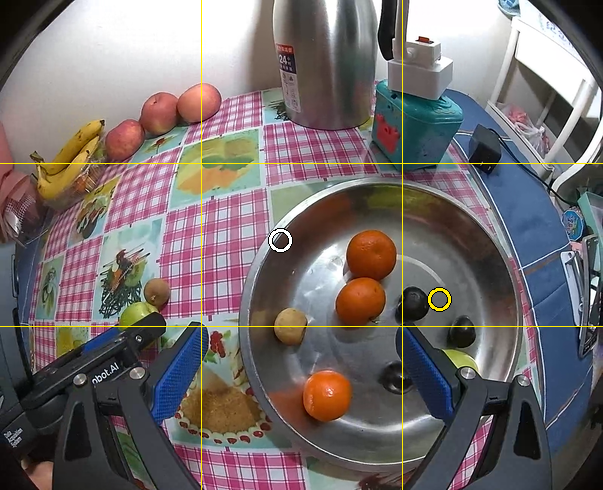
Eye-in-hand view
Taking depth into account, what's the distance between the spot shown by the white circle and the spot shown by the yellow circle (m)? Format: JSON {"result_m": 0.146}
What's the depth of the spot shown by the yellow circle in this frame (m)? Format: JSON {"result_m": 0.175}
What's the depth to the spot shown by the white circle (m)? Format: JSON {"result_m": 0.175}
